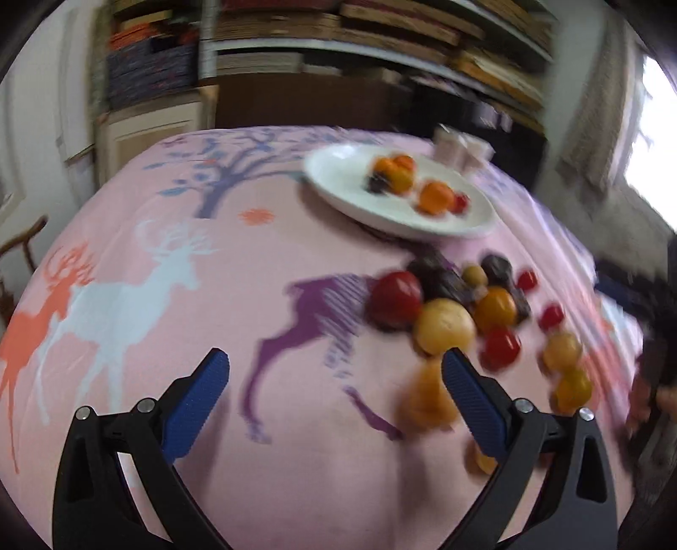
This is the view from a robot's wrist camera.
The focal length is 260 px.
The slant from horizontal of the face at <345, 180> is 9 degrees.
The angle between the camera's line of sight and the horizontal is 44 degrees.
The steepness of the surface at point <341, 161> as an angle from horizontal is 30 degrees.
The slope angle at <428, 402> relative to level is 56 degrees.
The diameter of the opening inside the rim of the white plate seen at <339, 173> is 24 cm.
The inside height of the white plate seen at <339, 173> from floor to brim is 3 cm.
